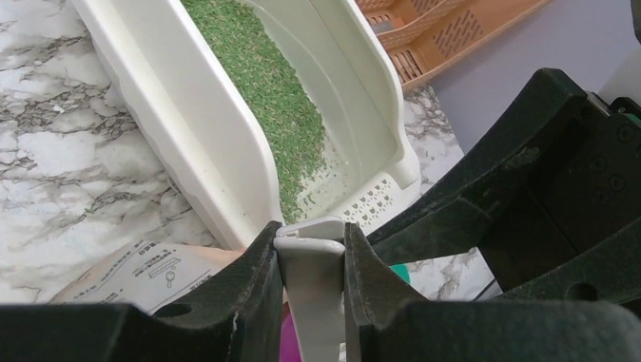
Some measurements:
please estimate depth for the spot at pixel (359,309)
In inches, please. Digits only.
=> 3.0
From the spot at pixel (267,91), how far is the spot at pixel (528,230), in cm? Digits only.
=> 39.7
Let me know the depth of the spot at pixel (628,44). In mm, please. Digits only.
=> 603
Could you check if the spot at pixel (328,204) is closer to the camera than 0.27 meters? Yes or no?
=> No
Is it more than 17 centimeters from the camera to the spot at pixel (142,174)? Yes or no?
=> Yes
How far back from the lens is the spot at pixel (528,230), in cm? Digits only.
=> 18.4
